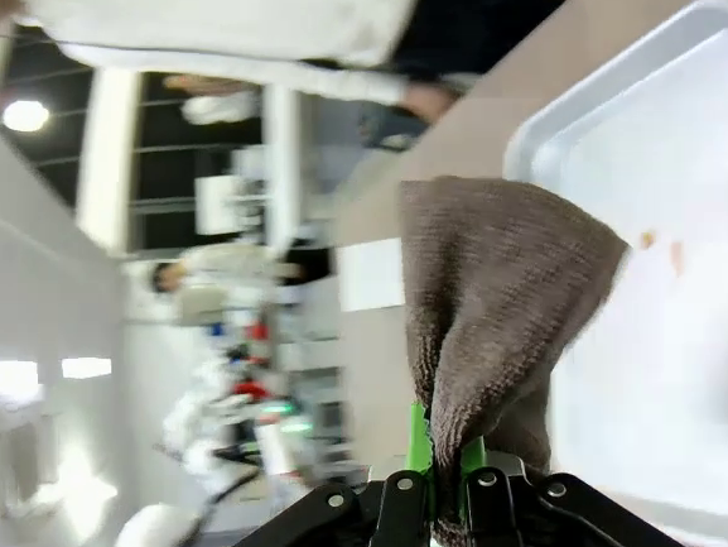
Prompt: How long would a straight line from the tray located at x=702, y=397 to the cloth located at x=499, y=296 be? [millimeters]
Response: about 265 mm

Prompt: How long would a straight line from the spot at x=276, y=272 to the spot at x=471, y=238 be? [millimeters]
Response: about 2530 mm

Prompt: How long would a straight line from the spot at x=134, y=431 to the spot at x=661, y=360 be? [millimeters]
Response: about 5432 mm

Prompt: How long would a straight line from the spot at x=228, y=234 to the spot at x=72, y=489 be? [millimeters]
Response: about 3079 mm

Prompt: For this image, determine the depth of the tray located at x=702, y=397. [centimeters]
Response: about 25.3 cm

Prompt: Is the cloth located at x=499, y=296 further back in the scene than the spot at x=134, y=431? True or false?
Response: false

